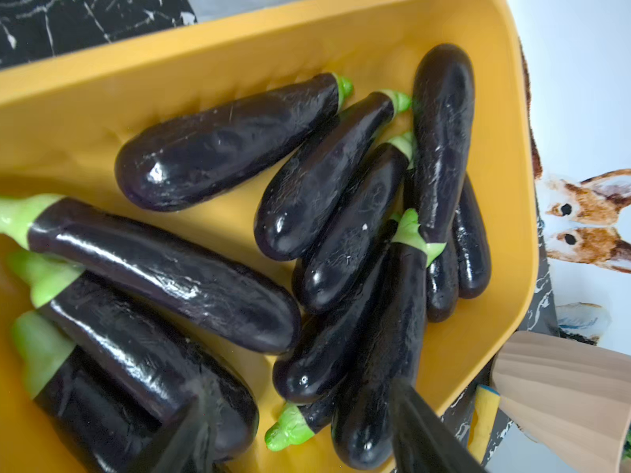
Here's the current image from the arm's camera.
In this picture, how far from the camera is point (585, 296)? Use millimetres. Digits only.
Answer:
434
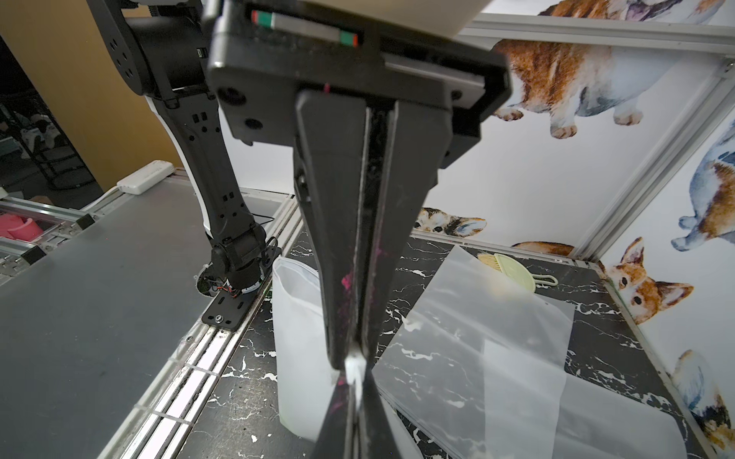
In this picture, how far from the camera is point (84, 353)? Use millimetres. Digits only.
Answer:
421
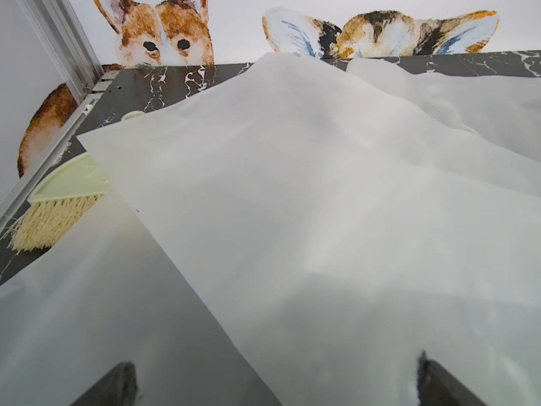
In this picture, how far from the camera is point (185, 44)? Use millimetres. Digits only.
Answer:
395
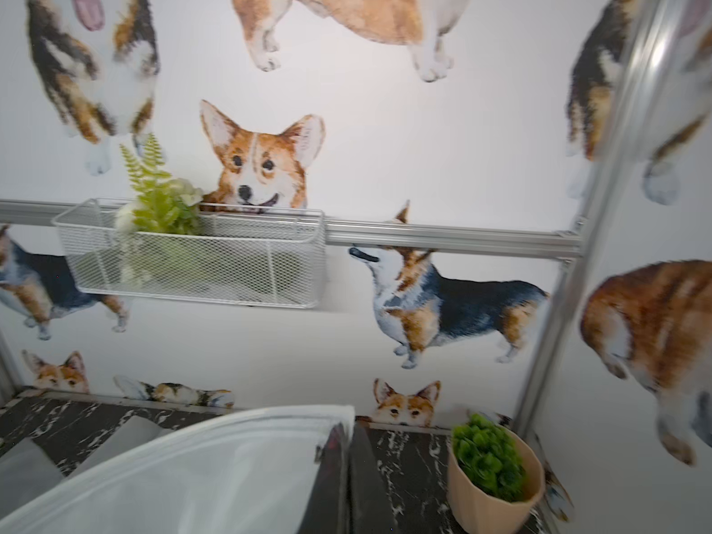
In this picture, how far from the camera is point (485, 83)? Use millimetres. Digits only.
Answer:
450
